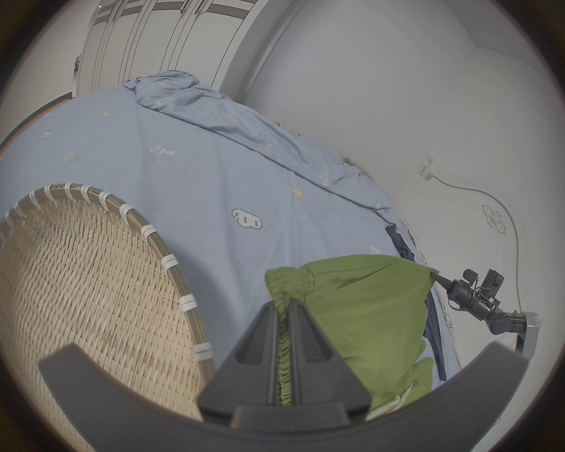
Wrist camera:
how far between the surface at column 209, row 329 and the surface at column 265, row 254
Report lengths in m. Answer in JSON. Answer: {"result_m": 0.123}
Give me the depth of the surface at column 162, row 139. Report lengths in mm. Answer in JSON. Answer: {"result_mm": 252}
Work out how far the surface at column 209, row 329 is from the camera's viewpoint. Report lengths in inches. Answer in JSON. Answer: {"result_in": 4.8}
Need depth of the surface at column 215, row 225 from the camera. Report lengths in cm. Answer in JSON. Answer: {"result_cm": 20.3}
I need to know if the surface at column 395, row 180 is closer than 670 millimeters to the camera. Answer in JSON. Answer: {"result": false}
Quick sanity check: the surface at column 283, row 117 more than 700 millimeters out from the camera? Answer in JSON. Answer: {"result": true}
